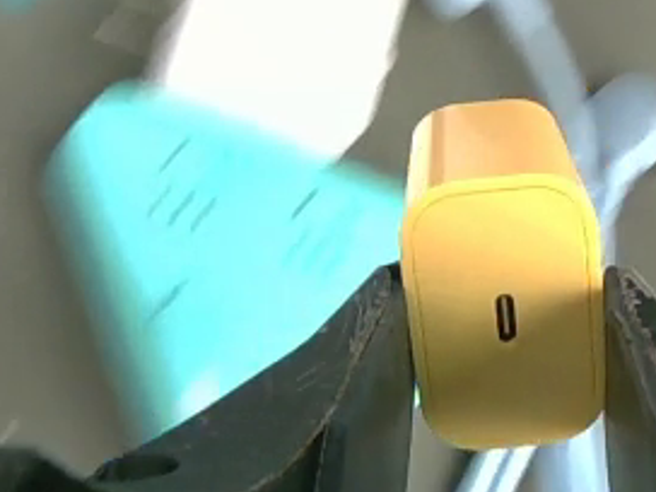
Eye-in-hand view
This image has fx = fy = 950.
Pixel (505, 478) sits 12.9 in from the camera.
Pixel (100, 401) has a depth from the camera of 11.9 in.
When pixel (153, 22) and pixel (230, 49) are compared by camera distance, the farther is pixel (153, 22).
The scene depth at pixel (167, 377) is 10.7 in.
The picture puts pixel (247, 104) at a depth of 10.8 in.
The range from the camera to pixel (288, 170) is 11.4 in.
